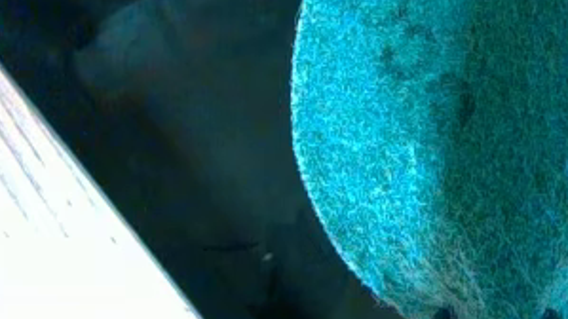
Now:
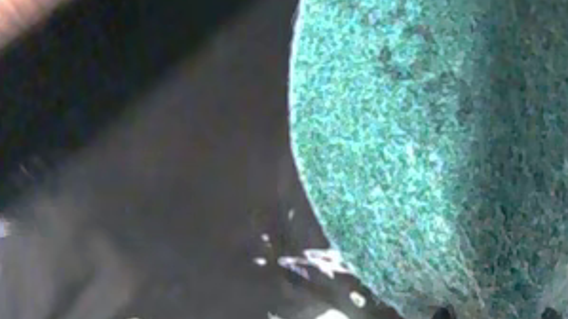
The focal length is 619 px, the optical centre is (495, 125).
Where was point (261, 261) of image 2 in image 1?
hidden
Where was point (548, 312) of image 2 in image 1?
on the gripper
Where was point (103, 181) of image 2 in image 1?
out of view
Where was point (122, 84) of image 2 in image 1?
out of view
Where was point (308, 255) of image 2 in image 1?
hidden
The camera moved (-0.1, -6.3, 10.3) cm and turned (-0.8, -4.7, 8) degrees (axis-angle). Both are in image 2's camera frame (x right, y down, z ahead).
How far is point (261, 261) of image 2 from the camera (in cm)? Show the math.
In image 1: hidden, so can't triangulate
Depth ~ 14.3 cm
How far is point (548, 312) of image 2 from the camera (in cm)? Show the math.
In image 1: it moves with the camera, so can't triangulate
Depth ~ 8.8 cm
